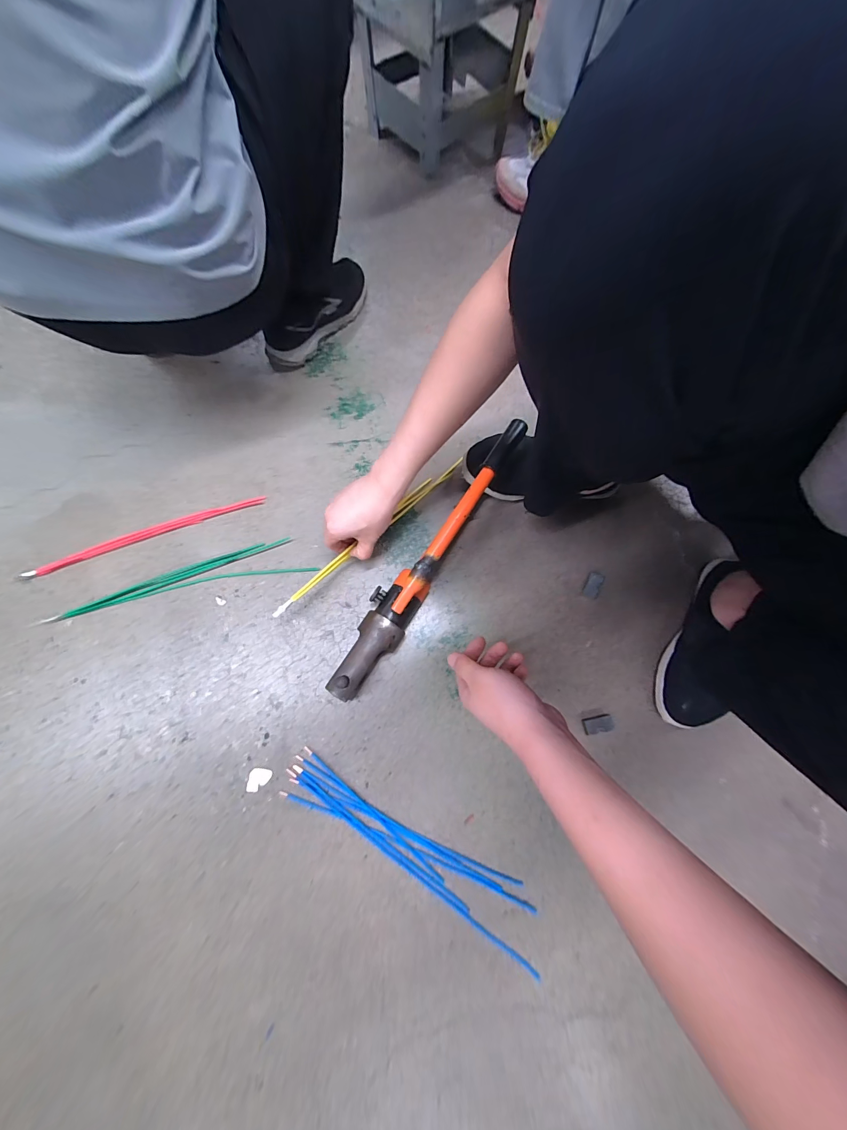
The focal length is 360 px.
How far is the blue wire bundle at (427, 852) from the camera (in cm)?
49.8
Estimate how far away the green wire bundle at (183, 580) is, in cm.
58.0
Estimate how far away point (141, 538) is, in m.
0.588
